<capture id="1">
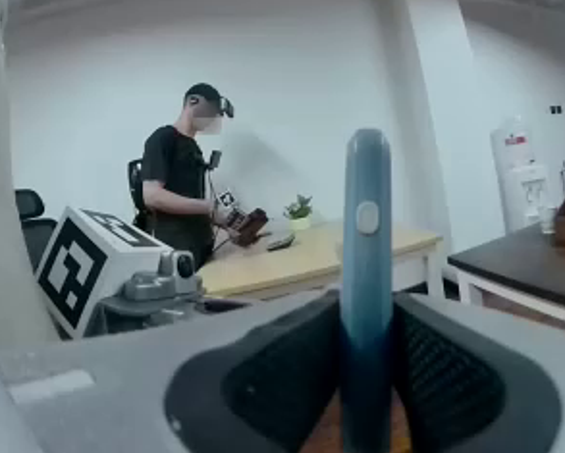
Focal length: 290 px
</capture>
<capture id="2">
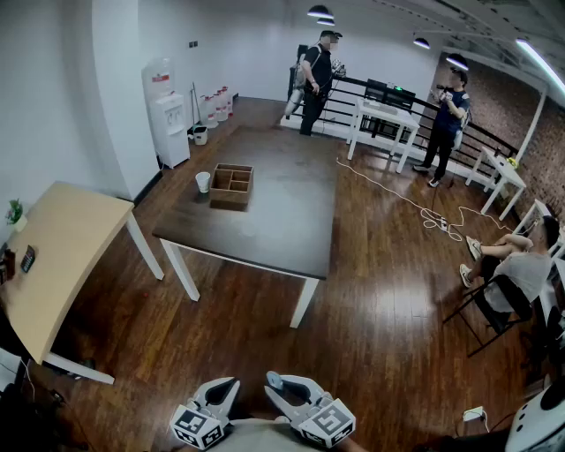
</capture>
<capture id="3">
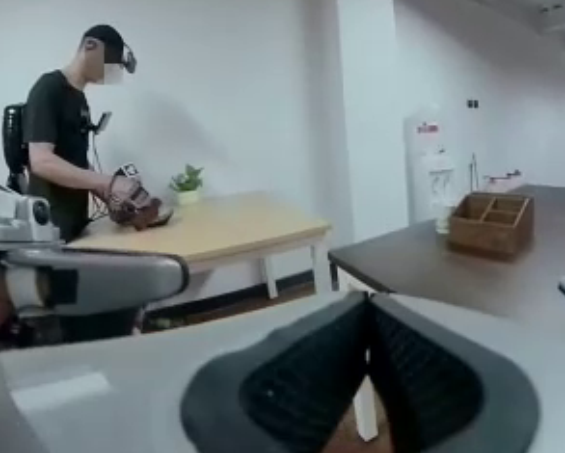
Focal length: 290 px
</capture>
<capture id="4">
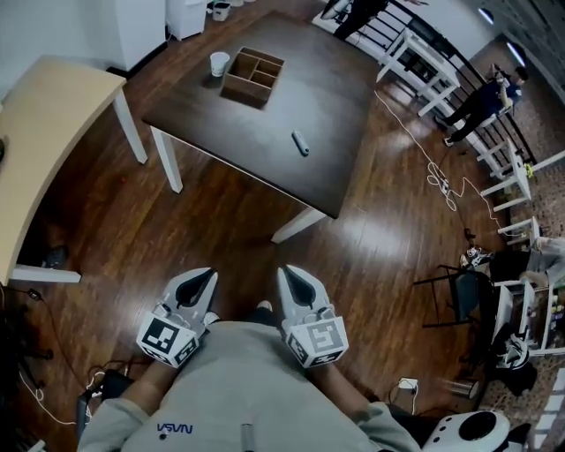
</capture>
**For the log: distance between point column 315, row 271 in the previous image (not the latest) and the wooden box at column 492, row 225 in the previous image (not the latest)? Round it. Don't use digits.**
two feet

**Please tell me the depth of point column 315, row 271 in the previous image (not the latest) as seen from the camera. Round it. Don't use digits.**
four feet

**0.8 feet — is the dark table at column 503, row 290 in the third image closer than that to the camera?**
no

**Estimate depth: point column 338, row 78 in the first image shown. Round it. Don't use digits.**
six feet

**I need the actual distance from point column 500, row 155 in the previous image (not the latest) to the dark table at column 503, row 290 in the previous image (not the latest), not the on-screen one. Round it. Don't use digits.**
eleven feet

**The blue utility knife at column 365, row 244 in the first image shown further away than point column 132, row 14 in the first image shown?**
no

